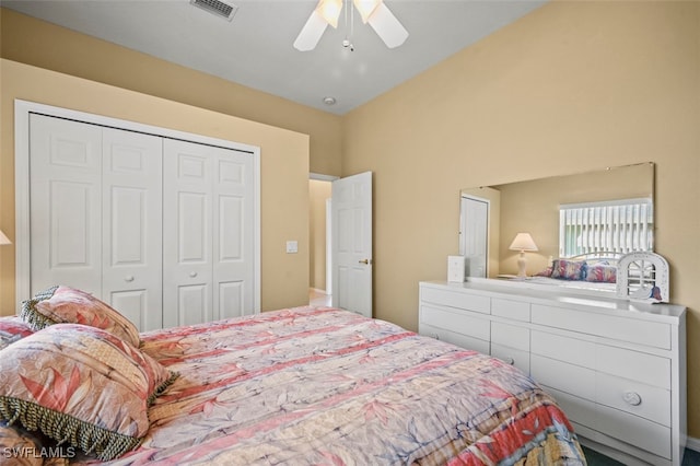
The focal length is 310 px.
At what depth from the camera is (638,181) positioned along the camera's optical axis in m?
2.00

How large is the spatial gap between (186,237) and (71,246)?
79cm

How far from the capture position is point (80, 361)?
834 millimetres

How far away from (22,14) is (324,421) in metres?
3.88

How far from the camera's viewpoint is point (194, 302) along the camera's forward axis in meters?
2.88

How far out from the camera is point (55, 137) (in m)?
2.28

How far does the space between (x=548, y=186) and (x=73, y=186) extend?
3.68m

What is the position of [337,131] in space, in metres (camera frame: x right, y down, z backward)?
(-0.18, -1.48, -4.48)

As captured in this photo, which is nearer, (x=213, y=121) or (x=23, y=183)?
(x=23, y=183)

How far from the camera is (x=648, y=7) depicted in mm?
1977

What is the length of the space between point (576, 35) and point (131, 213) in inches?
148

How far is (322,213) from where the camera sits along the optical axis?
23.2ft

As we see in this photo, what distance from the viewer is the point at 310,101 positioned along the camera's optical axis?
13.2ft

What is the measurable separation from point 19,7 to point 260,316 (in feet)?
10.4

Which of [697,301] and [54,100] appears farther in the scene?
[54,100]

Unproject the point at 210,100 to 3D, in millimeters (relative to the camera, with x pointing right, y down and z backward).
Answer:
(-1563, -1489, -3432)

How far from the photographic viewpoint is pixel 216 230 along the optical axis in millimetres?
3000

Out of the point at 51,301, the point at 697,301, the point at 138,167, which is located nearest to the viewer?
the point at 51,301

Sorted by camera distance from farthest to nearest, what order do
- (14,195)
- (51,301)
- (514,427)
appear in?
1. (14,195)
2. (51,301)
3. (514,427)

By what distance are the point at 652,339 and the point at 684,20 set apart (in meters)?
1.91

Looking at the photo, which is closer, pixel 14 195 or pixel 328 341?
pixel 328 341

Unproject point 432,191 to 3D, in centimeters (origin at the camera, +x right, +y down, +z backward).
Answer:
(89, -44, -330)

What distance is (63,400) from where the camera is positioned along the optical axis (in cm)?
75
